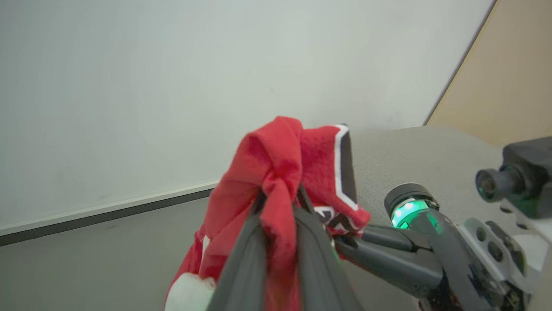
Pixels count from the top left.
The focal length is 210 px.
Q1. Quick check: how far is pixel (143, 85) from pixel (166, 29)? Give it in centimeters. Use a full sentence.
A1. Pixel (143, 85) and pixel (166, 29) sit about 15.1 cm from each other.

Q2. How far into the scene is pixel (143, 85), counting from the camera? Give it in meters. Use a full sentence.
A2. The z-distance from the camera to pixel (143, 85) is 0.546 m.

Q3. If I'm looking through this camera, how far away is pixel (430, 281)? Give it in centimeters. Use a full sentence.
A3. Relative to the camera, pixel (430, 281) sits at a depth of 12.0 cm.

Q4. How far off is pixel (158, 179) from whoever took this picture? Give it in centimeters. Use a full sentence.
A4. Looking through the camera, pixel (158, 179) is about 70.6 cm away.

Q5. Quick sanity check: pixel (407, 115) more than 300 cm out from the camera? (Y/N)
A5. N

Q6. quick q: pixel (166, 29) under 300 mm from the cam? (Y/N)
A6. N

